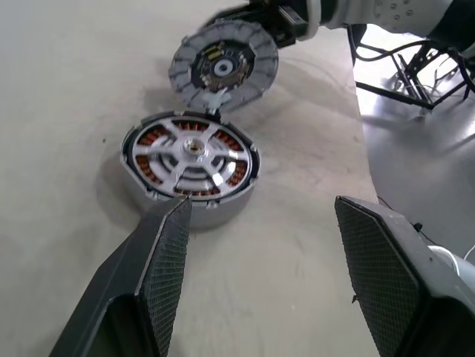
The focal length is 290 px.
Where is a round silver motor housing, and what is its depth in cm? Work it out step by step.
Location: (215, 207)
Opposite edges: (122, 143), (253, 188)
Span in pixels = √((253 - 122)² + (188 - 143)²) = 139 px
Physical span ≈ 8.4 cm
Depth = focal length × physical span / span in pixels = 290 × 8.4 / 139 = 17.5 cm
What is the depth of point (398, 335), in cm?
6.6
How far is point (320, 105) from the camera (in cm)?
30.6
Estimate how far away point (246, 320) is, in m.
0.143
